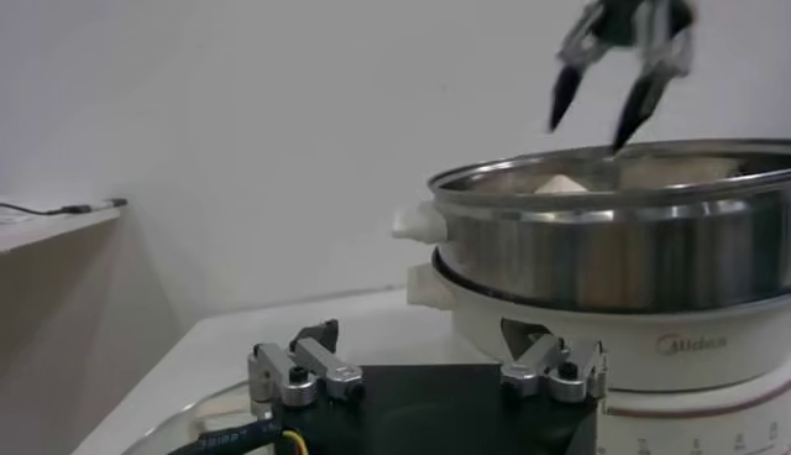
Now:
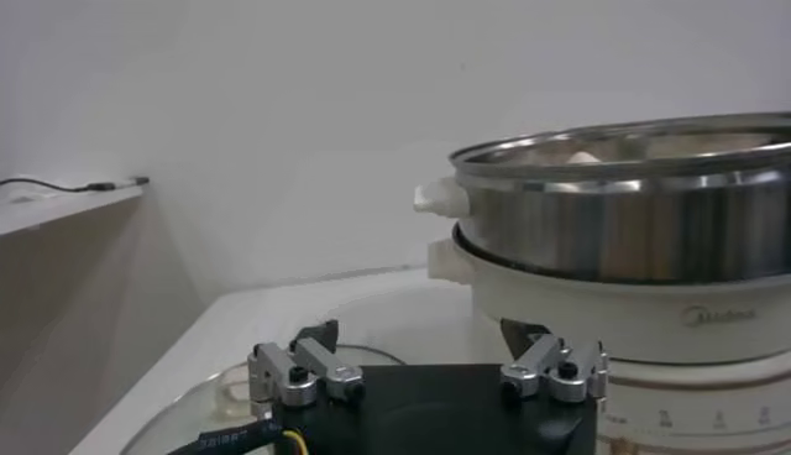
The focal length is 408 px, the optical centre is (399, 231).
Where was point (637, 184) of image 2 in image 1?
[611, 215]
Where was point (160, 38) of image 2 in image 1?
[139, 59]
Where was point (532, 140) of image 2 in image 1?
[509, 163]
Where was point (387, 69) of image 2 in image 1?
[369, 91]
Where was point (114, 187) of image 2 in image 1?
[90, 209]
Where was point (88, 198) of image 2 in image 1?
[62, 221]
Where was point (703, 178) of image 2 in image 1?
[674, 209]
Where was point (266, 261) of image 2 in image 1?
[247, 282]
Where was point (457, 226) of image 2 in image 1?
[437, 251]
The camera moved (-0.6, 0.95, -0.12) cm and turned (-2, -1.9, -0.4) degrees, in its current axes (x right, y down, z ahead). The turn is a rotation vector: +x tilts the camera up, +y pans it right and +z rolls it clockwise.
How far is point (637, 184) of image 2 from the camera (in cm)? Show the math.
In image 1: (611, 215)
Lens distortion: small
With the camera's turn undone = (611, 215) rotated by (2, 1.9, 0.4) degrees = (629, 202)
Parallax in y = 202 − 184 = 18 px
Pixels from centre = 202 − 231 = -29 px
Depth = (focal length × move down − pixels from centre × move ahead) ÷ parallax = (408 × 0.95 − (-29) × (-0.12)) ÷ 18 = (387.6 − 3.48) ÷ 18 = 384.12 ÷ 18 = 21.3 cm
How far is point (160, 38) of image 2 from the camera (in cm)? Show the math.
In image 1: (139, 59)
Lens distortion: small
With the camera's turn undone = (139, 59) rotated by (2, 1.9, 0.4) degrees = (155, 44)
Parallax in y = 44 − 38 = 6 px, too small to triangulate
Depth by eye ≈ 59.9 cm
